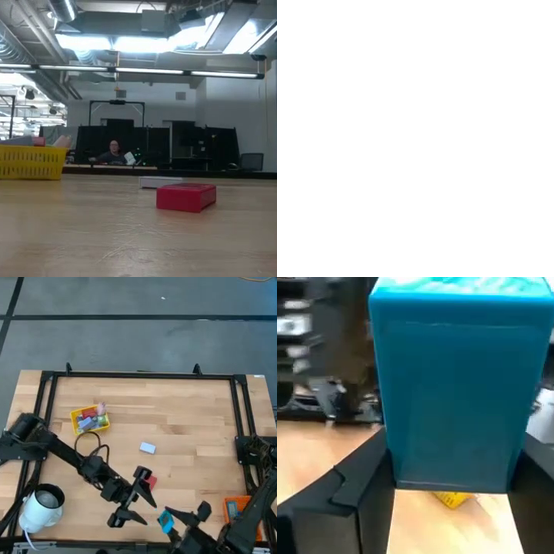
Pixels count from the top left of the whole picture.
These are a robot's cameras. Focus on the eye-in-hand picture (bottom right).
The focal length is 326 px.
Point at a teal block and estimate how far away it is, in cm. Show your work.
Location: (457, 378)
Edge pixels: (379, 378), (539, 381)
Size in pixels = √((539 - 379)² + (381 - 378)²) = 160 px
Physical size ≈ 3.9 cm
Depth = focal length × physical size / size in pixels = 326 × 3.9 / 160 = 7.9 cm
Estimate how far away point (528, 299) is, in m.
0.067
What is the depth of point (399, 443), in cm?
9.2
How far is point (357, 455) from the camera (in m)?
0.082
